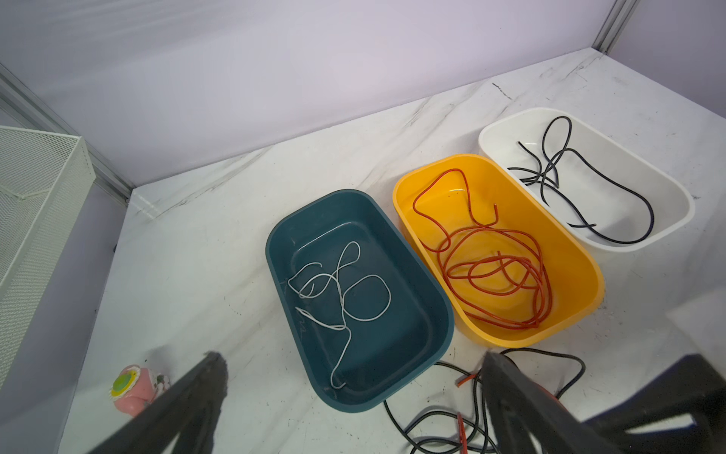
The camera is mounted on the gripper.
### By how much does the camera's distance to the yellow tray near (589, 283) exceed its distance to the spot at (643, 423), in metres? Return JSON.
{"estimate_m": 0.137}

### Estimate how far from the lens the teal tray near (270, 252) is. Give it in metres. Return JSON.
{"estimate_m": 0.340}

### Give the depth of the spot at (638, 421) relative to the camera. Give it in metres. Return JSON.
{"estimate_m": 0.142}

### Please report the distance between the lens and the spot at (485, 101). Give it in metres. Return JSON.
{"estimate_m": 0.556}

